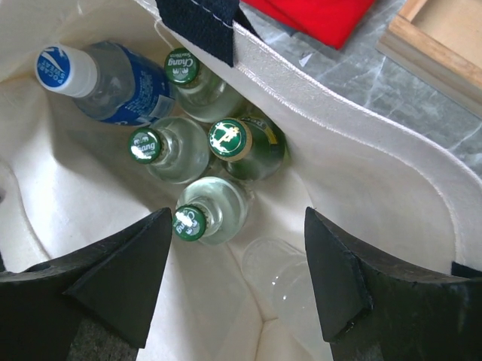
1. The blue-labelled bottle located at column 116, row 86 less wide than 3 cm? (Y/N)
N
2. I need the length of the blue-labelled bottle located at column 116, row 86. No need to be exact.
10 cm
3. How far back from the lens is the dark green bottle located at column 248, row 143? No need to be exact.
20 cm
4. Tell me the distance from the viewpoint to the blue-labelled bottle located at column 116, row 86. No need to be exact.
21 cm
